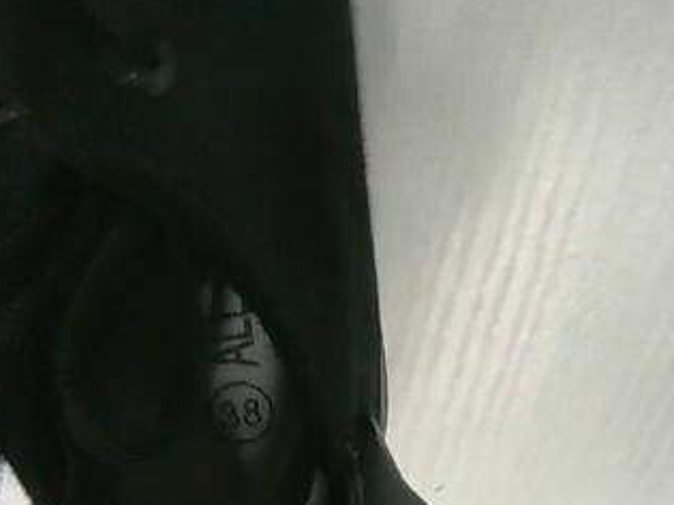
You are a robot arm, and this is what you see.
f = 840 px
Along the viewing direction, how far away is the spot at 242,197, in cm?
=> ~15.2 centimetres
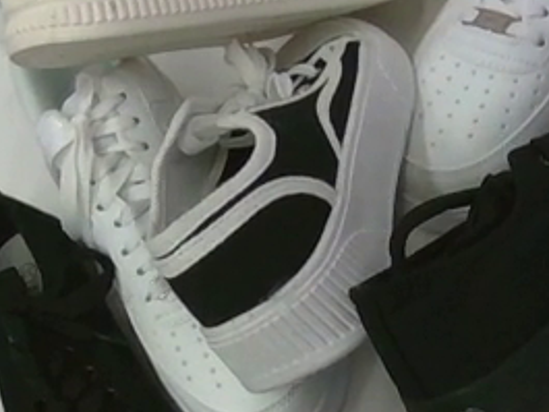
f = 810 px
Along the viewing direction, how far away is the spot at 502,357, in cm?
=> ~28.0 centimetres
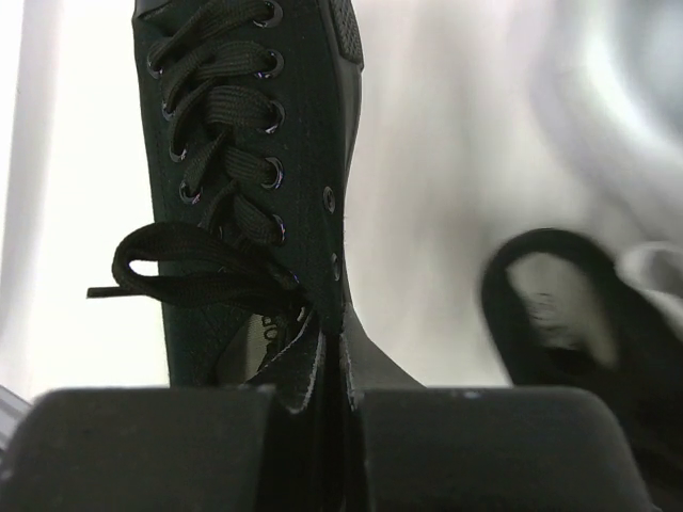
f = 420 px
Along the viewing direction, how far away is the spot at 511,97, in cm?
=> ~21.8 centimetres
